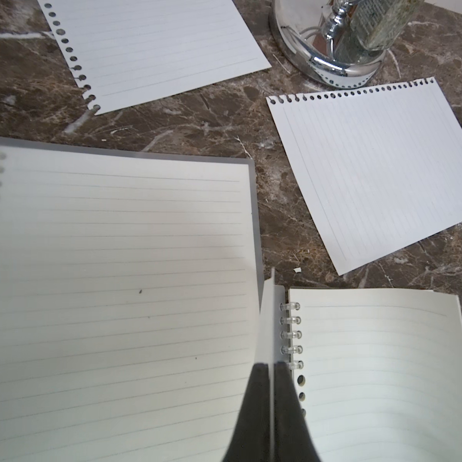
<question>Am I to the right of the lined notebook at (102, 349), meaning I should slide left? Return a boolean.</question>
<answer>True</answer>
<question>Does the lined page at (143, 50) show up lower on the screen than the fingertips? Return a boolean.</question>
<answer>False.</answer>
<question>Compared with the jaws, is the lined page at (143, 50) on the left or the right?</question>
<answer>Should be left.</answer>
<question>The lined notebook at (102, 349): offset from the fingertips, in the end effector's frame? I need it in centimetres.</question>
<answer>You'd move 10cm to the left, 5cm down and 5cm forward.</answer>
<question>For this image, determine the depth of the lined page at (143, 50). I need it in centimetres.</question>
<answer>24cm.</answer>
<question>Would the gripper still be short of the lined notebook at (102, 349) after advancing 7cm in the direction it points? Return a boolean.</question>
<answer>False</answer>
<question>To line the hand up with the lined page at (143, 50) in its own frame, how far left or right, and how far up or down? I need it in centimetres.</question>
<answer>The alignment correction needed for the lined page at (143, 50) in the gripper frame is 11cm to the left and 12cm up.</answer>
